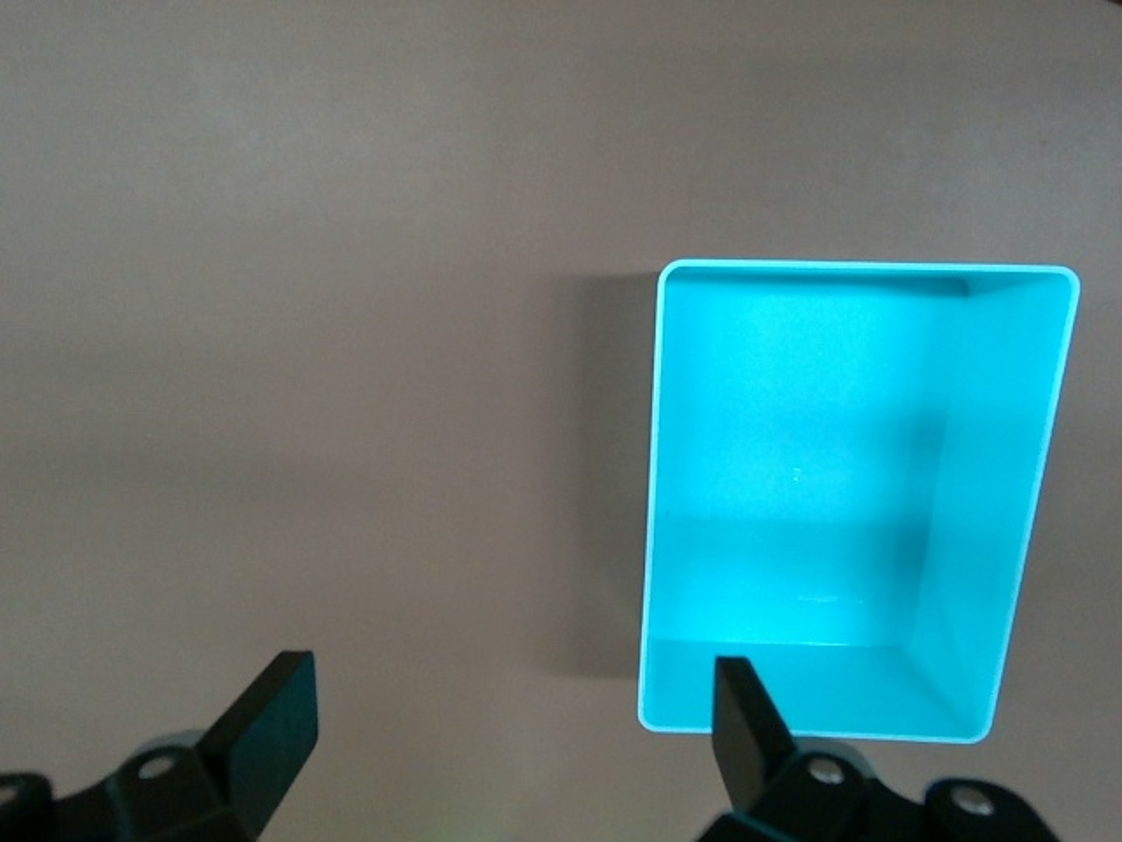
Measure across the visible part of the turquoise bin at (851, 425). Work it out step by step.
Actual span ≈ 24.8 cm
Edge pixels: (650, 488), (1033, 507)
Span in the image = √((1033 − 650)² + (507 − 488)²) = 383 px
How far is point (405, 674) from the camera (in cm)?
58.6
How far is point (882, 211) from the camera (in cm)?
47.8
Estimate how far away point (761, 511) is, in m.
0.526
